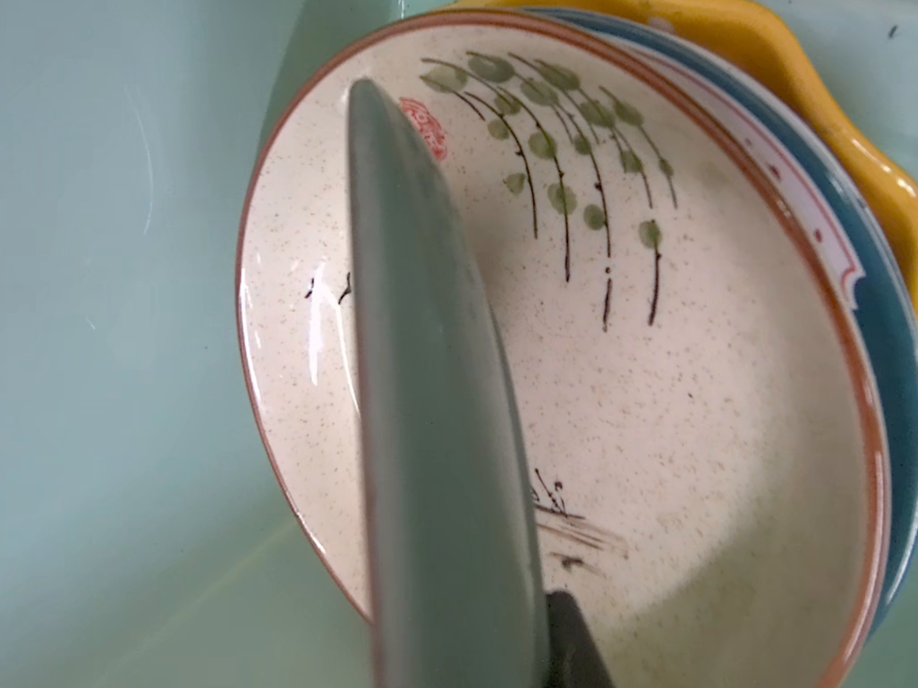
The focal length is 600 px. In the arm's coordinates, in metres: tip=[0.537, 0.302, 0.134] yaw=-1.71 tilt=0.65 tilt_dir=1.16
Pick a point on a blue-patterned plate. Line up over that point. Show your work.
Blue-patterned plate: at (765, 124)
Going straight down, the gripper lands at: (644, 448)
Offset right in the image ≈ 0.019 m
Offset up in the image ≈ 0.069 m
Image right, in the arm's axes = (cos(yaw), sin(yaw)) = (cos(-1.71), sin(-1.71)) = (-0.139, -0.990)
Image up, in the arm's axes = (-sin(yaw), cos(yaw)) = (0.990, -0.139)
Move = offset right × image right + offset up × image up = 0.019 × (-0.139, -0.990) + 0.069 × (0.990, -0.139) = (0.066, -0.028) m
New position = tip + move = (0.537, 0.302) + (0.066, -0.028) = (0.603, 0.274) m
Distance to move = √(0.066² + (-0.028)²) = 0.072 m
Lined up to begin with (within 0.02 m)? 0.072 ≥ 0.02, so no
